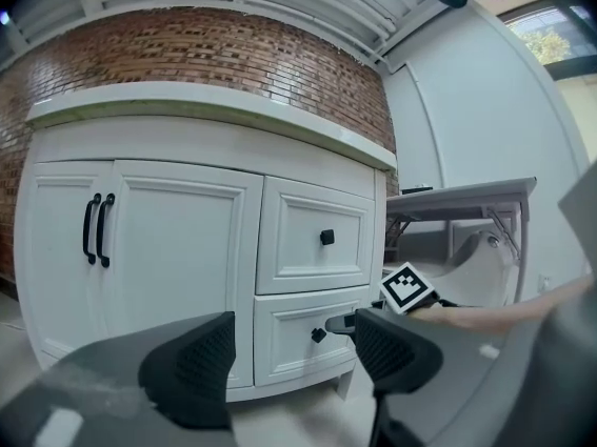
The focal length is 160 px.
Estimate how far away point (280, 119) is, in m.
0.26
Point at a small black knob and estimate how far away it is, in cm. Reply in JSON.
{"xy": [326, 236], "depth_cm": 31.5}
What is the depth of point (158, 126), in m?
0.21
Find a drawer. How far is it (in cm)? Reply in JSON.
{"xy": [294, 261], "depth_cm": 30.6}
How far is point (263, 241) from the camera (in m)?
0.28
